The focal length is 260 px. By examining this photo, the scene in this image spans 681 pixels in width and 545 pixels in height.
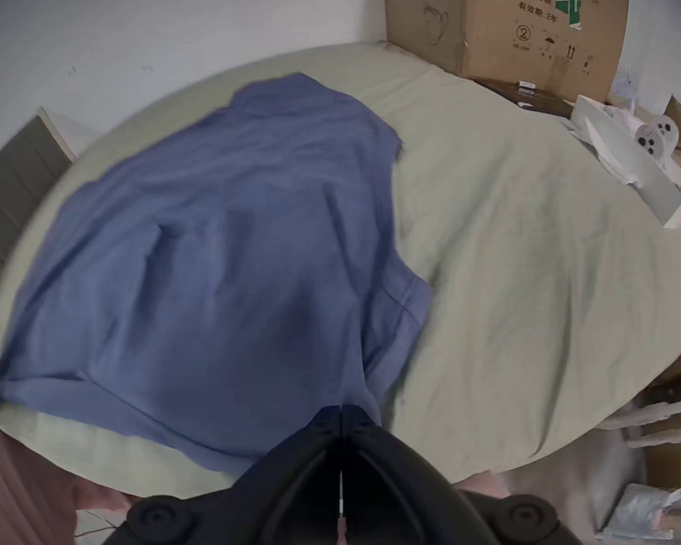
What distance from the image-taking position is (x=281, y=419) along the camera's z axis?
0.442 ft

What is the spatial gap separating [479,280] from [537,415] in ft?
0.306

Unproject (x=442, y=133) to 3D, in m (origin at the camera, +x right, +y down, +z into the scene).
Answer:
(0.118, -0.165, 0.271)

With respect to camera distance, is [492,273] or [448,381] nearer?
[448,381]

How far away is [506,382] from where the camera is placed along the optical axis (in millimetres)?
123

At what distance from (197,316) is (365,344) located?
0.399 feet

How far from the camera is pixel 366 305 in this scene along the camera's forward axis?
0.523ft

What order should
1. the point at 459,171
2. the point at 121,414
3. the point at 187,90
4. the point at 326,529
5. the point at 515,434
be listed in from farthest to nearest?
the point at 187,90 → the point at 459,171 → the point at 121,414 → the point at 515,434 → the point at 326,529

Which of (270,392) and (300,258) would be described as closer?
(270,392)

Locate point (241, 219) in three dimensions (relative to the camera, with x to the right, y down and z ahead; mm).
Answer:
(-84, -46, 213)

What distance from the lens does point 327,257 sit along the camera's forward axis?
0.182 meters

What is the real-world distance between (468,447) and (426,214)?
16.4 centimetres

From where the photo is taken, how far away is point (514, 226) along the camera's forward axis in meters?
0.185

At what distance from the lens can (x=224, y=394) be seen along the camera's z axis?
0.149 meters

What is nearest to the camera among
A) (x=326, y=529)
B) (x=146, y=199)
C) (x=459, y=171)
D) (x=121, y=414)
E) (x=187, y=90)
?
(x=326, y=529)

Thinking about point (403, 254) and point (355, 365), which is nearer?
point (355, 365)

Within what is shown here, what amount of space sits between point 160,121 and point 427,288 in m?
0.730

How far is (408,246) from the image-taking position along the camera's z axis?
0.598 ft

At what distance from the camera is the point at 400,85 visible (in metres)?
0.381

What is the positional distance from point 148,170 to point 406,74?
49.7 cm

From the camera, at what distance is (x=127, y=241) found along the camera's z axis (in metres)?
0.226

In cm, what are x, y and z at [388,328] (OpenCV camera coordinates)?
(2.8, 3.2, 14.8)

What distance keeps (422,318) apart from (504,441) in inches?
3.42
